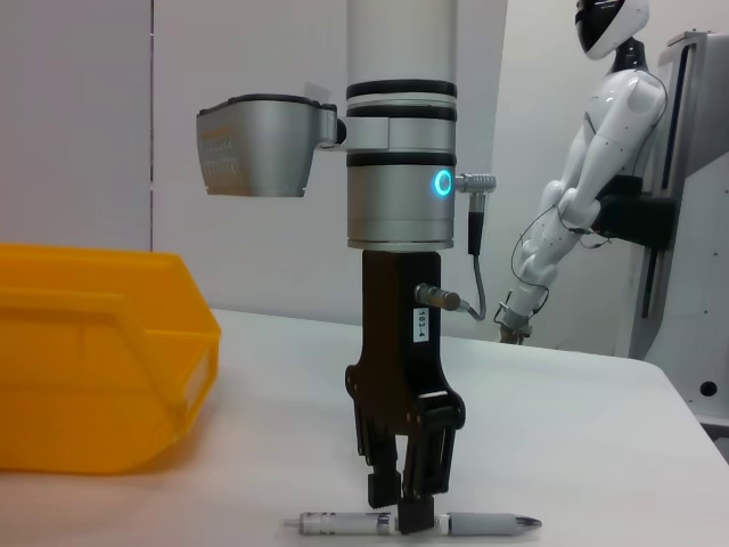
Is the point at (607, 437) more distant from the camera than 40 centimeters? yes
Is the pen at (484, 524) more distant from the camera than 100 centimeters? no
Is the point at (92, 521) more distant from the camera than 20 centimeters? yes
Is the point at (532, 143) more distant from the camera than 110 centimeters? yes
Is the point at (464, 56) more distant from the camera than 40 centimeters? yes
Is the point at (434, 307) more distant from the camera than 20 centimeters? yes
